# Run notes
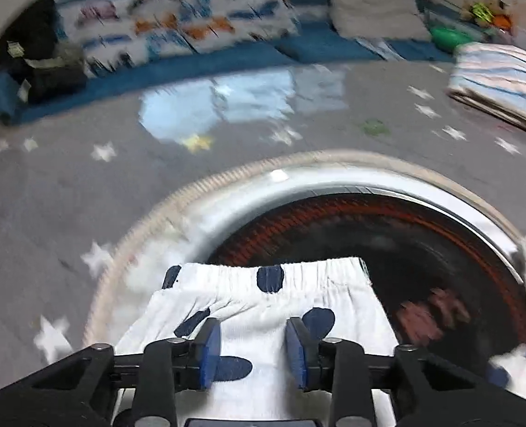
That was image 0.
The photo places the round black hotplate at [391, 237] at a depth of 21.5 cm.
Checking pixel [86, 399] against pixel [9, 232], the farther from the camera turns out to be pixel [9, 232].
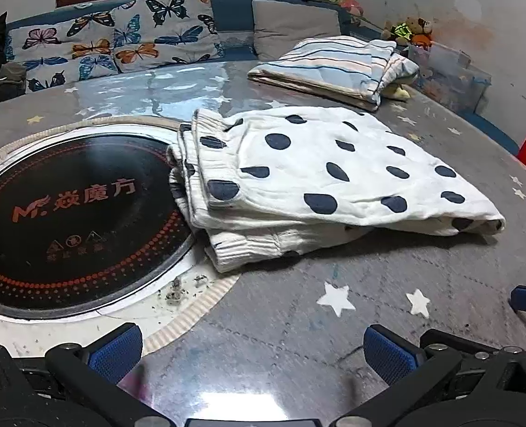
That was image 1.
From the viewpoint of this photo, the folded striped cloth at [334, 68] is 47.3 cm away.
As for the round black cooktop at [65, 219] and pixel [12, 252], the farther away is the round black cooktop at [65, 219].
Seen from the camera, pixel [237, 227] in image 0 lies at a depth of 21.9 cm.
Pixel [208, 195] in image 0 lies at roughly 23.8 cm from the camera.
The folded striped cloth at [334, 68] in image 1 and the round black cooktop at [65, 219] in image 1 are 41.3 cm apart.
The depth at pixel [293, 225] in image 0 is 22.1 cm.
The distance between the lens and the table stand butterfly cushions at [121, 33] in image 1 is 152.1 cm.
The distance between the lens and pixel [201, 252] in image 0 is 20.5 cm.
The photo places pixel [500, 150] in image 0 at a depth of 29.5 cm.
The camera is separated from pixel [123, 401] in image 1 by 6.4 cm.
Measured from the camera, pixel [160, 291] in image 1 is 19.8 cm away.
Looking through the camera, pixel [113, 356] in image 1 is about 10.6 cm away.
